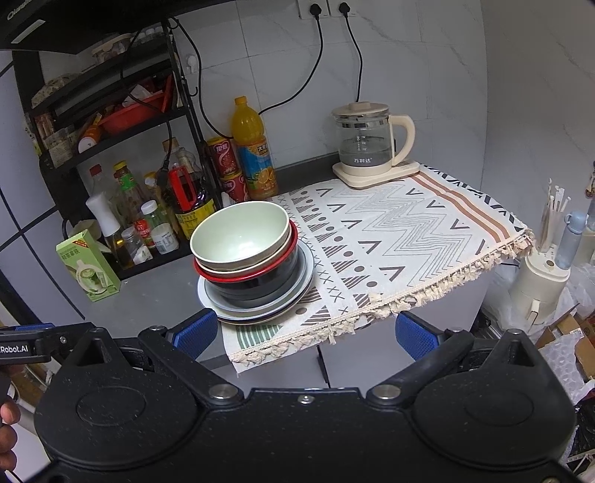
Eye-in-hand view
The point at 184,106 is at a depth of 17.8 inches.
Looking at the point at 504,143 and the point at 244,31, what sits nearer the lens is the point at 244,31.
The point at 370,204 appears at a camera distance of 24.1 inches.
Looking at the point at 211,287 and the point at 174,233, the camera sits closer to the point at 211,287.
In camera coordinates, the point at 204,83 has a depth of 22.6 inches.
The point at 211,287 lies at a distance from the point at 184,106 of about 13.7 inches.
